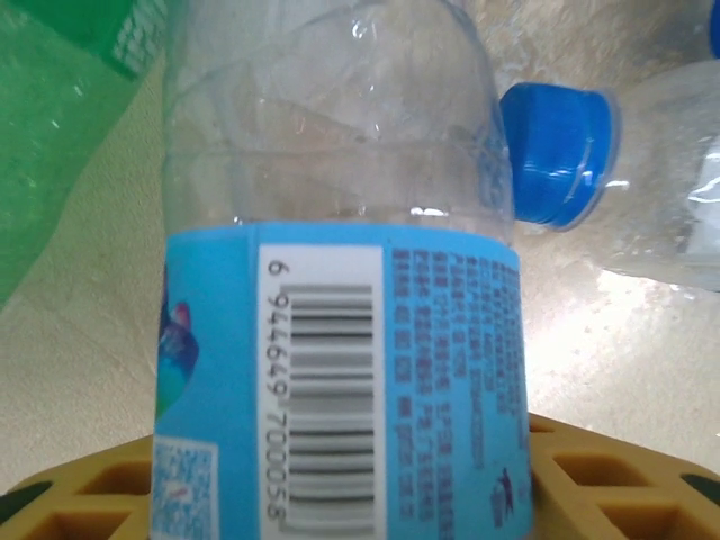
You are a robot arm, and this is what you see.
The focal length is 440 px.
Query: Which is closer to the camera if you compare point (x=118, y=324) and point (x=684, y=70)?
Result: Point (x=684, y=70) sits closer.
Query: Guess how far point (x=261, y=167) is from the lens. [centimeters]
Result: About 6.0cm from the camera.
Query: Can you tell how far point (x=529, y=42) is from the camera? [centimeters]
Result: About 11.8cm from the camera.
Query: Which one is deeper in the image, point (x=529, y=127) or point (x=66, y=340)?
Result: Farther: point (x=66, y=340)
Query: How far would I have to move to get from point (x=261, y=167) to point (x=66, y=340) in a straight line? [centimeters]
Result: That's roughly 9.6cm.
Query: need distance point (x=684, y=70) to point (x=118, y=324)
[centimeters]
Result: Close to 15.4cm.
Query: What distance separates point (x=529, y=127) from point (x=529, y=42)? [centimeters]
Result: They're about 4.6cm apart.
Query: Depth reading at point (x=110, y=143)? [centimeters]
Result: That's 11.3cm.
